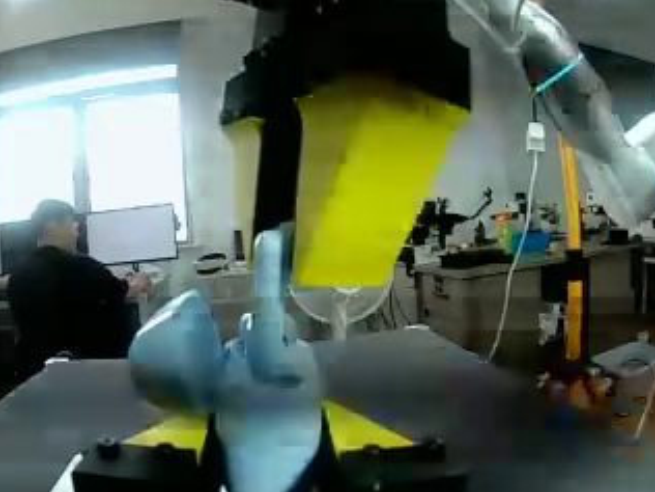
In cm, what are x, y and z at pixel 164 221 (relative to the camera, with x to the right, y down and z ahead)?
(-89.8, -13.8, 230.0)

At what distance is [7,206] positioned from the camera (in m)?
2.540

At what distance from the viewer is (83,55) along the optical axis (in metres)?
2.533

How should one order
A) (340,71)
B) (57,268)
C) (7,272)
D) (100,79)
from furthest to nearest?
(100,79), (7,272), (57,268), (340,71)

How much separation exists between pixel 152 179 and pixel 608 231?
9.219ft

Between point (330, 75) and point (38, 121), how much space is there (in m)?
3.378

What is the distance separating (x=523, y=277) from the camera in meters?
1.771

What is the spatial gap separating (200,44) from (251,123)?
3.053 metres

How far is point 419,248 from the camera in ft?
6.382

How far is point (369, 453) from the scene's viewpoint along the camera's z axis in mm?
84

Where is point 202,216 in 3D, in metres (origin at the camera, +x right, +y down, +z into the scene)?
(-0.814, -0.190, 2.760)

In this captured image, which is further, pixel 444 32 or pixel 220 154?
pixel 220 154

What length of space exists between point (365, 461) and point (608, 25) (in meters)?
4.351

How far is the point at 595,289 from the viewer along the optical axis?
1783mm

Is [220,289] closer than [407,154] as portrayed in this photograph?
No

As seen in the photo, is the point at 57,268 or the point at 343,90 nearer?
the point at 343,90

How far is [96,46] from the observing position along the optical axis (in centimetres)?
254.4

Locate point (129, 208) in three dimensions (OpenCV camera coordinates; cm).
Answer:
(-111.1, -21.2, 227.8)

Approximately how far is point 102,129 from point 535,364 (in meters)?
2.977

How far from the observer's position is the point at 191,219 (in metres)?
2.744

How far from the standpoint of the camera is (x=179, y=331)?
0.098 metres

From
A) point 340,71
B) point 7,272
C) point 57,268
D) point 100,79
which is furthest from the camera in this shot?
point 100,79

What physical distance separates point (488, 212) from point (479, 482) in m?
2.828
